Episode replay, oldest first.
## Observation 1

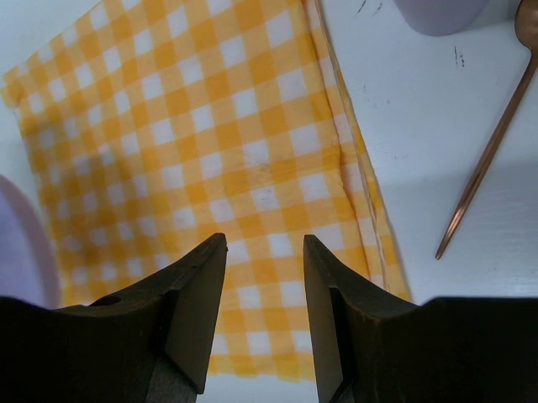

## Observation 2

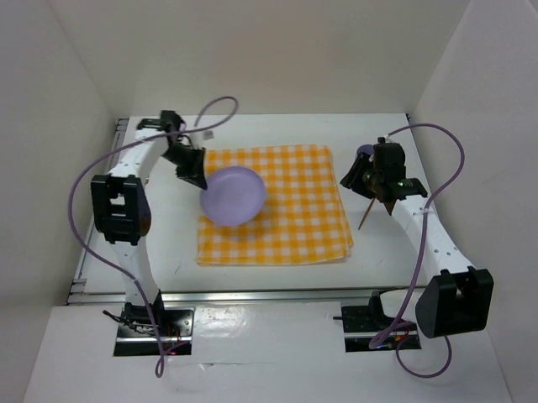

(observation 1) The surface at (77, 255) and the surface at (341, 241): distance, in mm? 373 mm.
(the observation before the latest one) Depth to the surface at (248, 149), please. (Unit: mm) 323 mm.
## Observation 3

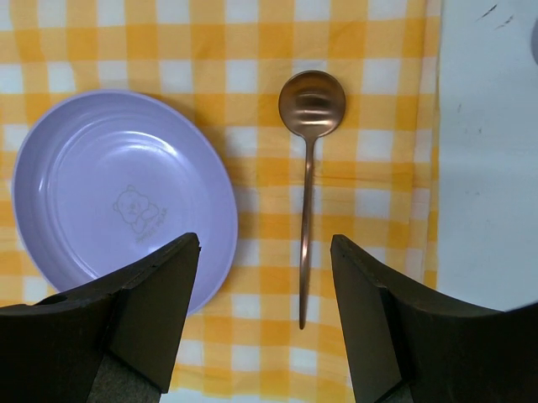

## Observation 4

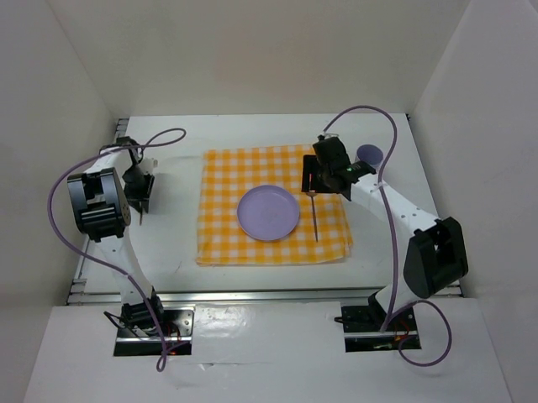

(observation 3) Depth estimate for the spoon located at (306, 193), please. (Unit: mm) 260 mm.
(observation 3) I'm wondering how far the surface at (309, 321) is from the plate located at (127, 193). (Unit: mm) 193 mm.
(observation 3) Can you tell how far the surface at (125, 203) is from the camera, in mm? 288 mm.
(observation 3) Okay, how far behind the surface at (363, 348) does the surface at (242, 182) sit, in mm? 174 mm.
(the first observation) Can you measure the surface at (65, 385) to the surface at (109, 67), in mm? 420 mm.
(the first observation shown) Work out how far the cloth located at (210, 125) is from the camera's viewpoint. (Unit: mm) 338 mm.
